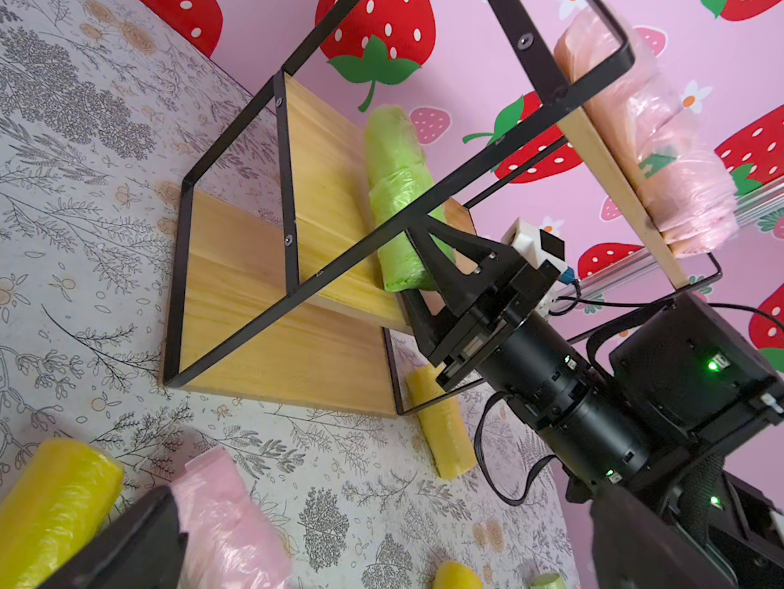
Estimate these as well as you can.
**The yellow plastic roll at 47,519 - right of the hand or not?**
no

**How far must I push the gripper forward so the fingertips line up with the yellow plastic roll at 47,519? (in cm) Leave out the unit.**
8.2

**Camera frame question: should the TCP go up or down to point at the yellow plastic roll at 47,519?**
down

